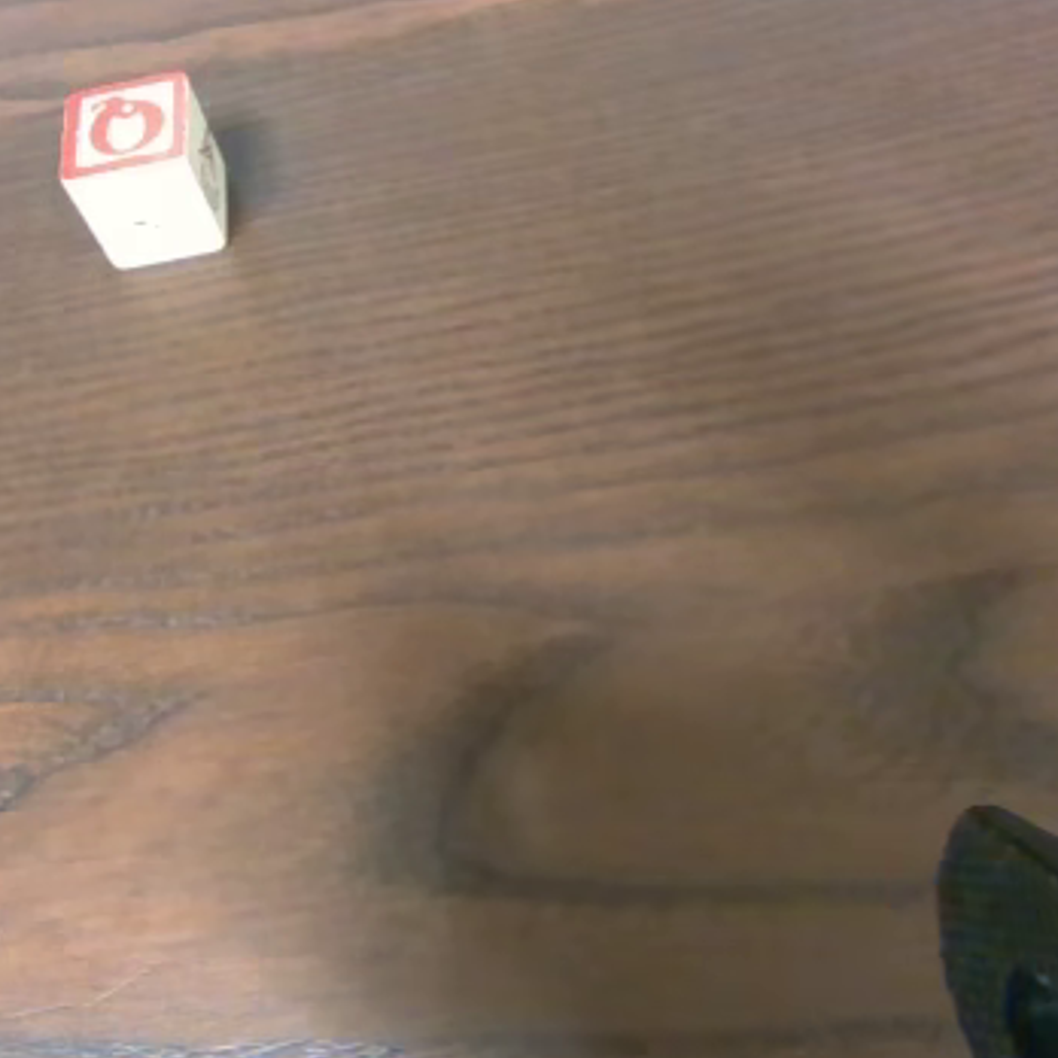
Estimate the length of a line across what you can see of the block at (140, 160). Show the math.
Physical size ~ 4.0 cm
Edge pixels: (125, 84), (161, 260)
Apparent size = sqrt((161 - 125)**2 + (260 - 84)**2) = 180 px
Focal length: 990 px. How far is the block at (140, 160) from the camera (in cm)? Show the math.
Distance = focal length * physical size / apparent size = 990 * 4.0 / 180 = 22.0 cm
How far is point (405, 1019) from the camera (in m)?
0.165
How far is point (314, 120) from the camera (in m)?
0.261
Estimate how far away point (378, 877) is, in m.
0.175
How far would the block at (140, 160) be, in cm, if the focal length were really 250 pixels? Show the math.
Distance = focal length * physical size / apparent size = 250 * 4.0 / 180 = 5.6 cm
